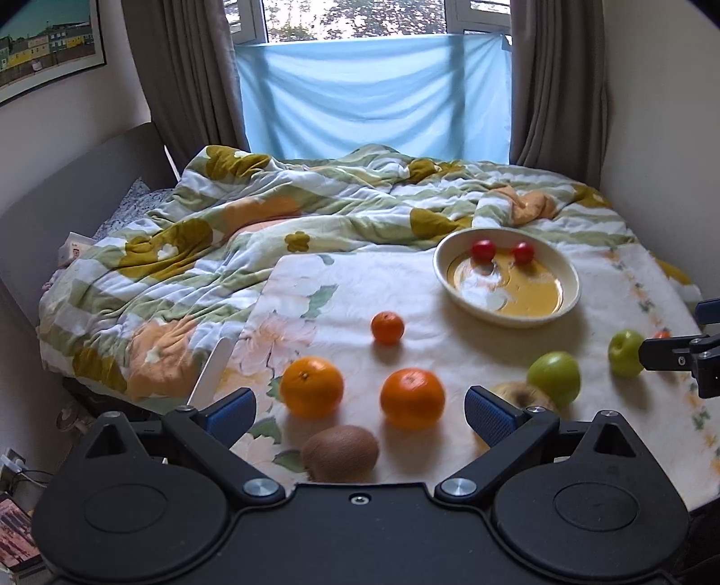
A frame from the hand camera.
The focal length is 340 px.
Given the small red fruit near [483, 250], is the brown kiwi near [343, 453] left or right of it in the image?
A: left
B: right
A
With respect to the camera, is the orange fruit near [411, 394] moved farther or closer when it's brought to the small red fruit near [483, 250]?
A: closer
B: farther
B
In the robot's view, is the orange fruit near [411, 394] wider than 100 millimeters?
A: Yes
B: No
B
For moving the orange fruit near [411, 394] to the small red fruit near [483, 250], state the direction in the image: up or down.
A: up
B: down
A
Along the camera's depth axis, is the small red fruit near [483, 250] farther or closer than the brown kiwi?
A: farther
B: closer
A
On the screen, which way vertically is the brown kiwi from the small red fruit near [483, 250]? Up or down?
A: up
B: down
B
